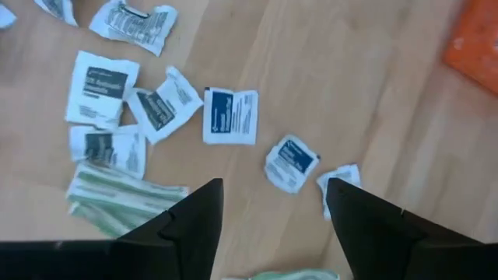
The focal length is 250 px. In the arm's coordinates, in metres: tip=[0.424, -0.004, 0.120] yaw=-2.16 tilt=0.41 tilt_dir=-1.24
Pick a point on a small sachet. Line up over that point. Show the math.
Small sachet: at (290, 162)
Spot straight below the gripper: (228, 160)
Offset right in the picture ≈ 0.058 m
Offset up in the picture ≈ -0.004 m
Picture right, in the arm's axes = (cos(yaw), sin(yaw)) = (cos(-2.16), sin(-2.16)) = (-0.556, -0.831)
Picture up, in the arm's axes = (-sin(yaw), cos(yaw)) = (0.831, -0.556)
Move = offset right × picture right + offset up × picture up = 0.058 × (-0.556, -0.831) + (-0.004) × (0.831, -0.556) = (-0.036, -0.046) m
Target = tip + move = (0.424, -0.004) + (-0.036, -0.046) = (0.388, -0.050) m
Length of the move = √((-0.036)² + (-0.046)²) = 0.058 m
Lined up before the move (within 0.02 m)? 0.058 ≥ 0.02, so no
